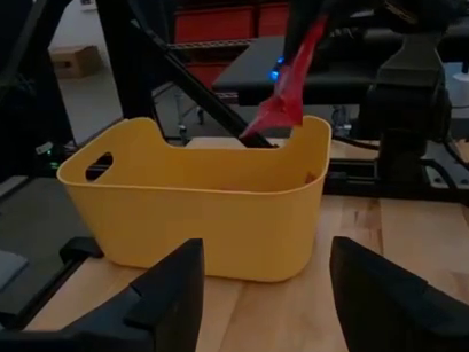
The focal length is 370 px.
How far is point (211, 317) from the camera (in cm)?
35.1
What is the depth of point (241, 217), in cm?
32.3
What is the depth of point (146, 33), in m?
0.468
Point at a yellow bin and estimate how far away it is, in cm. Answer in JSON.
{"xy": [232, 197], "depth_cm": 31.3}
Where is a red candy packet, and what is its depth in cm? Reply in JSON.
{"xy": [280, 109], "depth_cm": 28.5}
